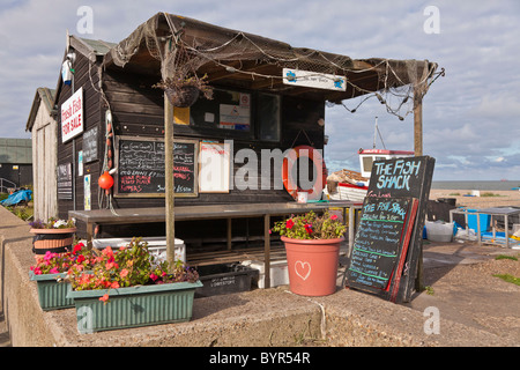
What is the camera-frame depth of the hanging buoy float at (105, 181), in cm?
596.1
